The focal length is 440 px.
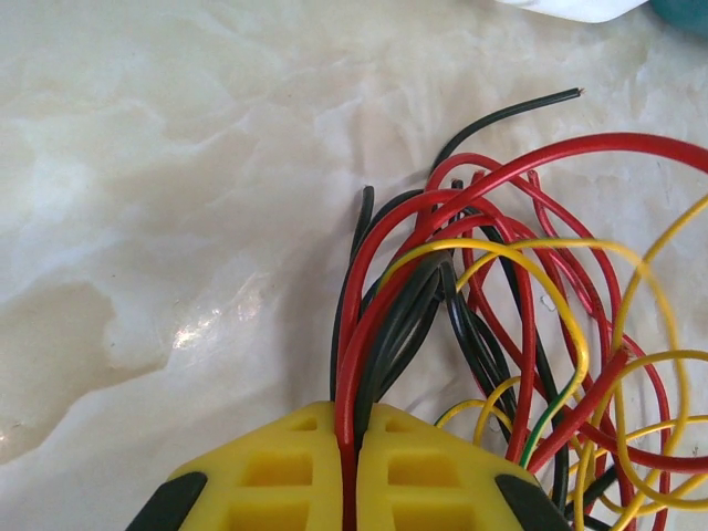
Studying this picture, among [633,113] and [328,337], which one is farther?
[633,113]

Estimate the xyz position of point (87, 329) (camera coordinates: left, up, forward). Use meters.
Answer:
(0.054, -0.013, 0.090)

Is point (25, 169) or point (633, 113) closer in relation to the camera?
point (25, 169)

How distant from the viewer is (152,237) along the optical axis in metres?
0.099

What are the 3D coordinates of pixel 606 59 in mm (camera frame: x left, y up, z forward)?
(-128, 103, 211)

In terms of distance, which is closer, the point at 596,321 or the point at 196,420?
the point at 196,420

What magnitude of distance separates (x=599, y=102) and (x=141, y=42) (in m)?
0.196

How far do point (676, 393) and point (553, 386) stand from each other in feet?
0.365

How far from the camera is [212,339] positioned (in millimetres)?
102

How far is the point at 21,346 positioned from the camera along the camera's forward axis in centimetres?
8.4

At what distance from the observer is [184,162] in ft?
0.345

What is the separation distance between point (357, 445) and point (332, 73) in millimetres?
106

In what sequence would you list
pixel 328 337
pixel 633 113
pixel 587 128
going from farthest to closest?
pixel 633 113 > pixel 587 128 > pixel 328 337

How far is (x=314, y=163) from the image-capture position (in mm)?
123

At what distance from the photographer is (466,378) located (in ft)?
0.449

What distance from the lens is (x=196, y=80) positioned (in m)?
0.110

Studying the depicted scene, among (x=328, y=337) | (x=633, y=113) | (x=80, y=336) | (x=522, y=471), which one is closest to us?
(x=522, y=471)

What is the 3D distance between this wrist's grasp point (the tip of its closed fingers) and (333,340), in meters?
0.027

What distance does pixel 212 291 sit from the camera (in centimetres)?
10.4

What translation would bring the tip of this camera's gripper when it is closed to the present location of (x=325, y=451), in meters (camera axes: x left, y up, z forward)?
(0.004, 0.005, -0.023)

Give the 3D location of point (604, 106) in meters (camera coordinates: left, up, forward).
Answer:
(-0.122, 0.077, 0.204)

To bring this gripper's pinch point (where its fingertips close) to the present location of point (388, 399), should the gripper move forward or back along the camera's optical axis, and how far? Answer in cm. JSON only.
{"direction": "forward", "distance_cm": 2.9}

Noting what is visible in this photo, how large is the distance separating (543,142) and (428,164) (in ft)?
0.213

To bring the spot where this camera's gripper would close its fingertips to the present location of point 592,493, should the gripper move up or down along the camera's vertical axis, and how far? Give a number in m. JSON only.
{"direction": "down", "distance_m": 0.034}

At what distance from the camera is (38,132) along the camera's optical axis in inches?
3.60

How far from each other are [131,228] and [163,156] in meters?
0.019

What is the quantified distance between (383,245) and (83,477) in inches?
3.57
